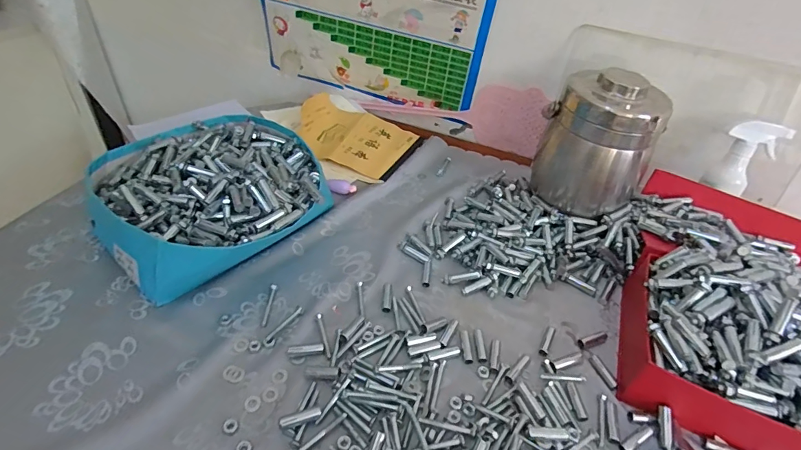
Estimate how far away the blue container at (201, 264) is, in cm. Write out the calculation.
Endpoints: (103, 248), (301, 140)
Physical size: about 32.1 cm
Apparent size = sqrt((301 - 103)^2 + (248 - 140)^2) = 226 px
Focal length: about 430 px
Depth = focal length * physical size / apparent size = 430 * 32.1 / 226 = 61.1 cm
